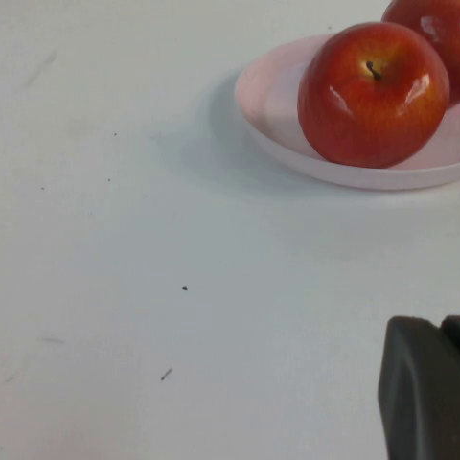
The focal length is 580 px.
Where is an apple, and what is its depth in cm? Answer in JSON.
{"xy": [375, 88], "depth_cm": 30.2}
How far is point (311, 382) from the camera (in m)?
0.25
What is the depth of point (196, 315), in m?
0.28
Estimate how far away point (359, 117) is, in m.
0.30
